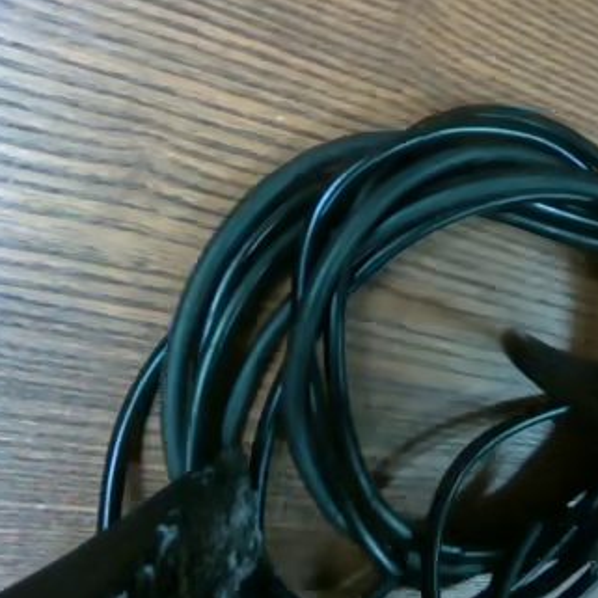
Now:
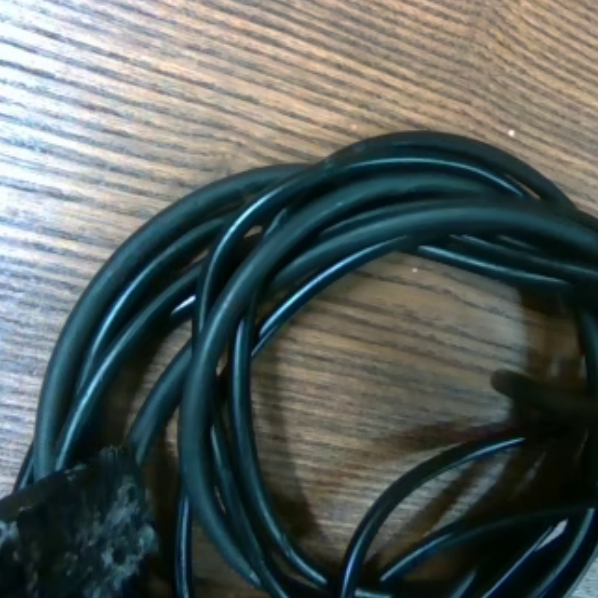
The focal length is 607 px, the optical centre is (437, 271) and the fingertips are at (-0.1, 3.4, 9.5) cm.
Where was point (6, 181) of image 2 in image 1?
out of view
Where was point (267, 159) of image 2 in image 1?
[188, 152]
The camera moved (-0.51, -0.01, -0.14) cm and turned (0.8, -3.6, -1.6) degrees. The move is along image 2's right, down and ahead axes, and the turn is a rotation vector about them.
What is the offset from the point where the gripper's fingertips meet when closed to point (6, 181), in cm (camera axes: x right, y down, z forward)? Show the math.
Same point in image 1: out of view, so can't triangulate
Depth ≈ 9.3 cm
Right of the camera = (x − centre x) × depth / focal length = (6 − 437) × 9.3 / 607 = -6.6 cm
Down from the camera = (y − centre y) × depth / focal length = (181 − 271) × 9.3 / 607 = -1.4 cm
Offset = (right, down, depth) − fingertips = (-6.6, -1.4, 9.3) − (-0.1, 3.4, 9.5) = (-6.5, -4.8, -0.2) cm
Between the fingers? no
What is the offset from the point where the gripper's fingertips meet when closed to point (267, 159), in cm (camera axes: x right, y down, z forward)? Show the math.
Same point in image 1: (188, 152)
Lens distortion: small
With the camera's turn undone = (188, 152) rotated by (-0.8, 3.6, 1.6) degrees = (235, 157)
Disparity in x = 235 − 267 = -32 px
Pixels from centre = 235 − 437 = -202 px
Depth = (focal length × move right − pixels from centre × move ahead) / disparity = (607 × (-0.51) − (-202) × (-0.14)) / (-32) = (-309.57 − 28.28) / (-32) = -337.85 / (-32) = 10.6 cm
Right of the camera = (x − centre x) × depth / focal length = (267 − 437) × 10.6 / 607 = -3.0 cm
Down from the camera = (y − centre y) × depth / focal length = (159 − 271) × 10.6 / 607 = -2.0 cm
Offset = (right, down, depth) − fingertips = (-3.0, -2.0, 10.6) − (-0.1, 3.4, 9.5) = (-2.9, -5.4, 1.1) cm
Between the fingers? no
